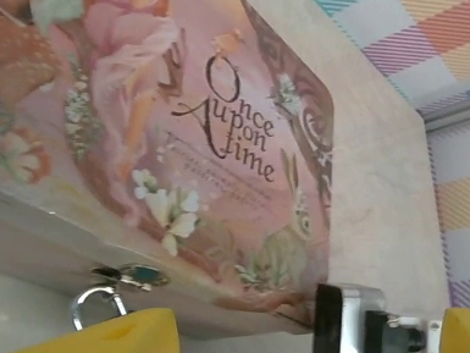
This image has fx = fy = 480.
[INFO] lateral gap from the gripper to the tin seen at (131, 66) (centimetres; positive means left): 7.4
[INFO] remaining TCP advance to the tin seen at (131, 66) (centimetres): 12.9
